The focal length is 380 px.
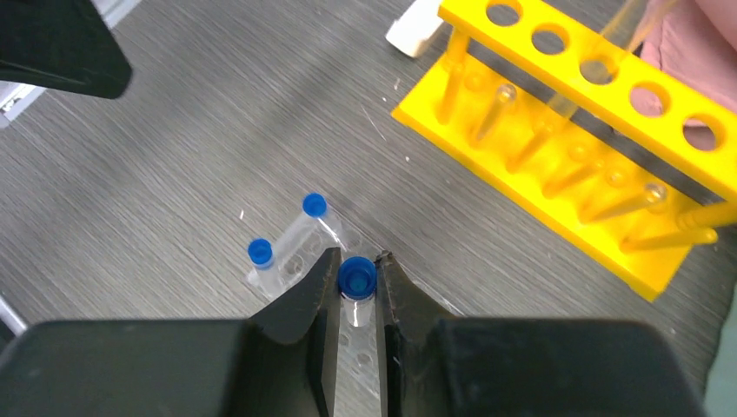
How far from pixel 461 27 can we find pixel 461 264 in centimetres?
16.1

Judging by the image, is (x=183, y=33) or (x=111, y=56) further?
(x=183, y=33)

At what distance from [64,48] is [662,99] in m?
0.272

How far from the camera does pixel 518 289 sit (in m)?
0.273

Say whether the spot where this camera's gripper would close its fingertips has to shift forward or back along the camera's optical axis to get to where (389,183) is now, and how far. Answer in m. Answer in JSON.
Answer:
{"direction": "forward", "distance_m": 0.147}

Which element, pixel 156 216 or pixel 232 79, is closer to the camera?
pixel 156 216

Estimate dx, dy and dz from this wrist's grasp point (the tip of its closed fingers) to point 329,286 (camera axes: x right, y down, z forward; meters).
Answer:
(-0.006, 0.002, -0.044)

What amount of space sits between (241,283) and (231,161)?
10.0cm

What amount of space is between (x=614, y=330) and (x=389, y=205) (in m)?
0.259

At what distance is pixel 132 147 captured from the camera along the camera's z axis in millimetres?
315

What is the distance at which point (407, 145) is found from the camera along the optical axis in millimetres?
302

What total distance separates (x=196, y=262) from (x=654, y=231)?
33.5 centimetres

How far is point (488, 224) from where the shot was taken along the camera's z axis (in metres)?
0.285

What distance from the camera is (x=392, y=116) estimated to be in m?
0.308

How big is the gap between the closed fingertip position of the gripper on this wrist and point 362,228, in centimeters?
14.0

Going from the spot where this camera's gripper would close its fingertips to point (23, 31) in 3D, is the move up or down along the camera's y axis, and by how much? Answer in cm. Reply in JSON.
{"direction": "up", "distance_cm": 6.4}

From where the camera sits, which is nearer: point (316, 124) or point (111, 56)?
point (111, 56)

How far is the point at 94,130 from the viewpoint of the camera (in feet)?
1.052

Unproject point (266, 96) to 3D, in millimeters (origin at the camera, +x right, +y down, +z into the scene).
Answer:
(-83, -99, 319)

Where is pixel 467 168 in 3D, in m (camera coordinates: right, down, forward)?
(0.081, -0.035, 0.295)

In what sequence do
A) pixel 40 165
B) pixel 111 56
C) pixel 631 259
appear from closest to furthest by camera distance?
pixel 111 56 < pixel 631 259 < pixel 40 165

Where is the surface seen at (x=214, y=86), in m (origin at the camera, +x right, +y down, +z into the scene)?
(-0.130, -0.110, 0.324)

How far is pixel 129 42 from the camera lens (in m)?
0.339

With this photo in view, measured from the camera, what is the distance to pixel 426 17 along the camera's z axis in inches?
11.86

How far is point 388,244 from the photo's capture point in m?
0.286

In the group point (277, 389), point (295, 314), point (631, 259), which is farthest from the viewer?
point (631, 259)

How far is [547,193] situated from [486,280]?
0.076 metres
